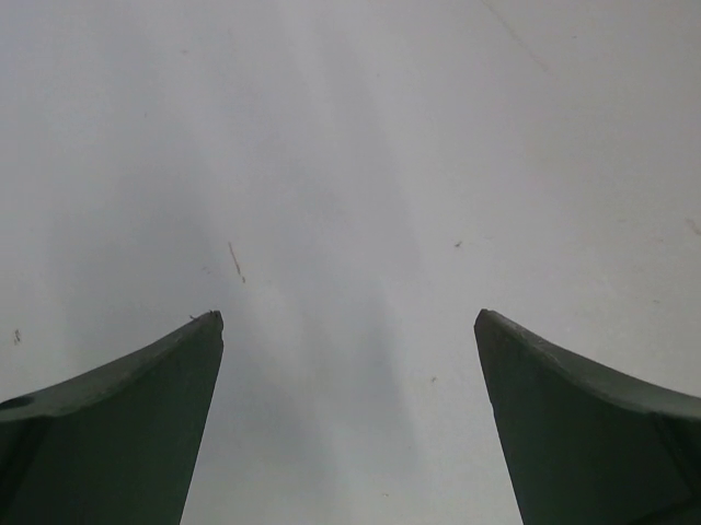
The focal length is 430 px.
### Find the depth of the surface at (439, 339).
21.9cm

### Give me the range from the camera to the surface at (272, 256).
24.0cm

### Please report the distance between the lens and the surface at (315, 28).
26.6cm

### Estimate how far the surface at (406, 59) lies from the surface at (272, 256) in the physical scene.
14.0cm

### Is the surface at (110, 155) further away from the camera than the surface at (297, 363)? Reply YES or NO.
YES

